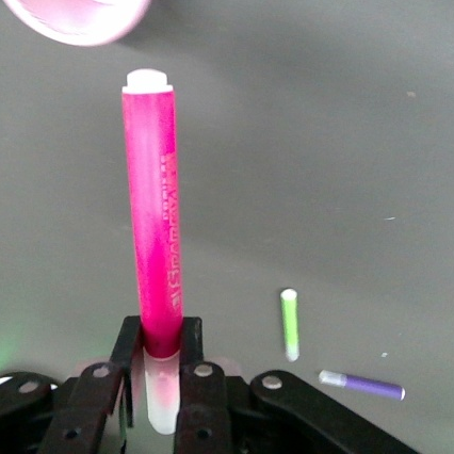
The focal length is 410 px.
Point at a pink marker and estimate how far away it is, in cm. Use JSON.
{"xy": [147, 94], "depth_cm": 11.4}
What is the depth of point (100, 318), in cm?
55.3
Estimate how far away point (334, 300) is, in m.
0.51
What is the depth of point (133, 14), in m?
0.24
